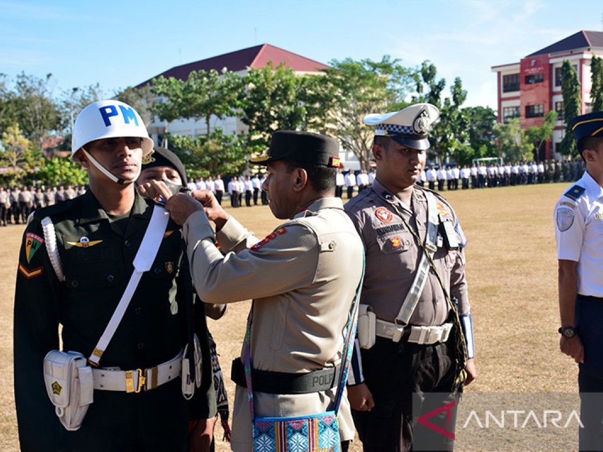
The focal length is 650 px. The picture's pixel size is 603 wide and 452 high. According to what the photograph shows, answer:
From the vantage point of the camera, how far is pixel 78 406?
105 inches

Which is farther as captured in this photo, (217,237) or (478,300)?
(478,300)

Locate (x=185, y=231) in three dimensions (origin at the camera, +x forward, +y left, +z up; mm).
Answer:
(2594, 464, -24)

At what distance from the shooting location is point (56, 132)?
64.0 meters

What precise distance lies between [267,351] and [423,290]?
4.19 ft

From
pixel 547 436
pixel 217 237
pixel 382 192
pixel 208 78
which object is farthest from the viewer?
pixel 208 78

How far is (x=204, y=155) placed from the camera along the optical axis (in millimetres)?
40418

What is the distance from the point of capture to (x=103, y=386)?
2.74 meters

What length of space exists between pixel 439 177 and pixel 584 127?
37.9 meters

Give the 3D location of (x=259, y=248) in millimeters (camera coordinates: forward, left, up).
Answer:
(2414, 158, -83)

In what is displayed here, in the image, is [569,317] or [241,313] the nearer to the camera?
[569,317]

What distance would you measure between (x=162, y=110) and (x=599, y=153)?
38983 millimetres

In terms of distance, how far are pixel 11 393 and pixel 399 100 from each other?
4730 cm

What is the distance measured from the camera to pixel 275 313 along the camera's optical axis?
8.09ft

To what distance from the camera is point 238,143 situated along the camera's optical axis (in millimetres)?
41175

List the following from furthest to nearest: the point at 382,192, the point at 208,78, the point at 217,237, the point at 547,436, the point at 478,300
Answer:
1. the point at 208,78
2. the point at 478,300
3. the point at 547,436
4. the point at 382,192
5. the point at 217,237

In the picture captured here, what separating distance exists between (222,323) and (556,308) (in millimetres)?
4241

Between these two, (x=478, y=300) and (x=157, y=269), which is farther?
(x=478, y=300)

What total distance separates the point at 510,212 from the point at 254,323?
67.3 ft

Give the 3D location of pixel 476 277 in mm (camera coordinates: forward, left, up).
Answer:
(10335, -2801, -830)

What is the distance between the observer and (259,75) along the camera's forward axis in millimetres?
41034

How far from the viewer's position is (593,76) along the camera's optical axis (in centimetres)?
5462

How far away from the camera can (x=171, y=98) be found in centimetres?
4116
